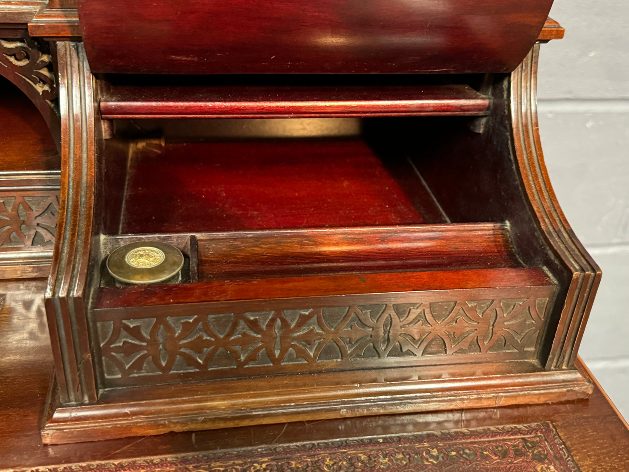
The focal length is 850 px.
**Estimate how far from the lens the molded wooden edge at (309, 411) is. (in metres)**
about 0.539 m

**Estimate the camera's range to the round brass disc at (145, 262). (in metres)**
about 0.542 m

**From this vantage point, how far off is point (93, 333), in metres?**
about 0.504 m

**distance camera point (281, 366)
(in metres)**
about 0.542 m

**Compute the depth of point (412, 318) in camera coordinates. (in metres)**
about 0.538 m

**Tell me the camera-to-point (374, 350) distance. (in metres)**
about 0.548 m

